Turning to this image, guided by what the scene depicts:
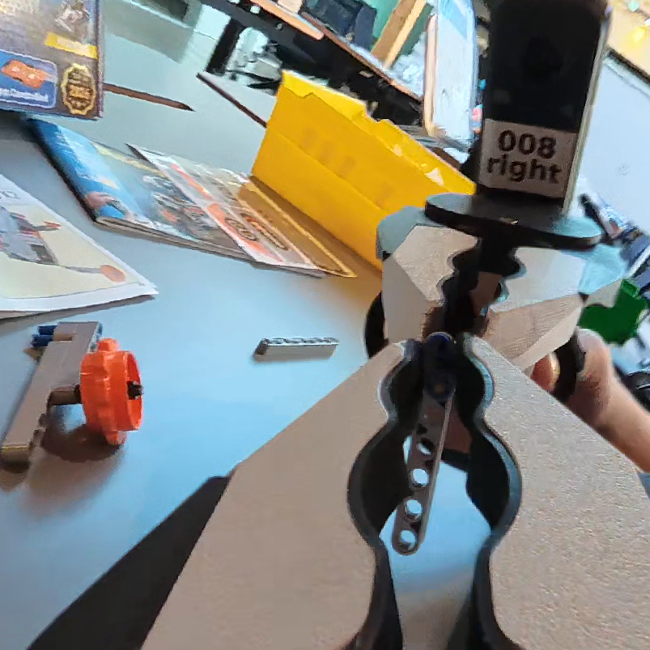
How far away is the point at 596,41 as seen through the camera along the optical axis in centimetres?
24.2

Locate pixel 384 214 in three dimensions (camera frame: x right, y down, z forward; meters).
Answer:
(0.066, -0.102, 0.652)

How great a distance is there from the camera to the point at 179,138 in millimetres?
682

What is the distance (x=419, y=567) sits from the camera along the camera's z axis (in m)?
0.289

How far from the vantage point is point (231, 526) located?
88 mm

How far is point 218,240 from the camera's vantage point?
501 millimetres

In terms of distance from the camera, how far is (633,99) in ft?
12.145

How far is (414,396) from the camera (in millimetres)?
129

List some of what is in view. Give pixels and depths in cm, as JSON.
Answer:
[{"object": "small loose beam", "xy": [295, 347], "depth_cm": 40.8}, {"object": "yellow bin", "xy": [341, 171], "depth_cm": 66.2}, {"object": "grey beam", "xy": [46, 392], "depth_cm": 26.0}]

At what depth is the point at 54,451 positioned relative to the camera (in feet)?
0.825

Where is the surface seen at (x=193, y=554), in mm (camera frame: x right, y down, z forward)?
(-16, 30, 84)
